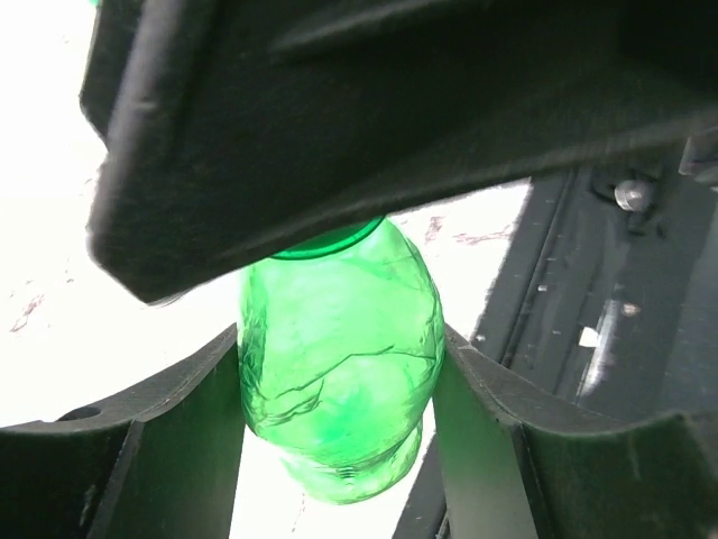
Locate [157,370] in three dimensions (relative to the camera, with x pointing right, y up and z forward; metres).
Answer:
(-0.148, -0.069, 0.316)

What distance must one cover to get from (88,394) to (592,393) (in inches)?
14.93

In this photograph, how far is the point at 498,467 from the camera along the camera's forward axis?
2.66 inches

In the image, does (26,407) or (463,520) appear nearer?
(463,520)

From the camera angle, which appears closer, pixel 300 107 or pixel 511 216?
pixel 300 107

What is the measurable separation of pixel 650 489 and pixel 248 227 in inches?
1.84

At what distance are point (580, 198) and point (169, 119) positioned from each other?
0.398 metres

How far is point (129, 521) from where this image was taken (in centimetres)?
6.8

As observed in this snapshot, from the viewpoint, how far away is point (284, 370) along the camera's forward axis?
0.099 meters

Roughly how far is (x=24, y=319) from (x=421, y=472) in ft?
1.013

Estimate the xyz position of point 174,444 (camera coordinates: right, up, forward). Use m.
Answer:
(-0.035, -0.031, 0.080)

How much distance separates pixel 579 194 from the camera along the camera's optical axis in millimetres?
377

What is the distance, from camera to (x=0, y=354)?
1.004 ft

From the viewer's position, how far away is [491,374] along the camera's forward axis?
9.5 centimetres

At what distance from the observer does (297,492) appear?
0.312m

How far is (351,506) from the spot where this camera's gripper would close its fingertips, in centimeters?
22.2

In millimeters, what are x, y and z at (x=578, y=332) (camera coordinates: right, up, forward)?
(176, -47, 355)

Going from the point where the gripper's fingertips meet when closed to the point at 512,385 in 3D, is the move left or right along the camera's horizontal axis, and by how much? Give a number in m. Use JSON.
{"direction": "right", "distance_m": 0.037}

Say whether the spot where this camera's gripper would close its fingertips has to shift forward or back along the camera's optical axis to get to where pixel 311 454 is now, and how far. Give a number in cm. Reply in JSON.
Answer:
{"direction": "back", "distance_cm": 3.7}

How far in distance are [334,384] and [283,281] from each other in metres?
0.027

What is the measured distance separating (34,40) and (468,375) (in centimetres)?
43.3

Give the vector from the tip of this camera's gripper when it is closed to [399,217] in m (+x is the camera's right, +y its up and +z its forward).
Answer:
(0.037, 0.065, 0.205)

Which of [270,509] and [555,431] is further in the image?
[270,509]

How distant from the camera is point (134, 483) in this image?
0.218ft

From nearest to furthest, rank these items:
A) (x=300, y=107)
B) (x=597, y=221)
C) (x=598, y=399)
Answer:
1. (x=300, y=107)
2. (x=598, y=399)
3. (x=597, y=221)

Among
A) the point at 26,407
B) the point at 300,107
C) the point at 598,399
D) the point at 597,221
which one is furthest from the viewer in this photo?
the point at 597,221

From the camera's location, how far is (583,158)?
5.5 cm
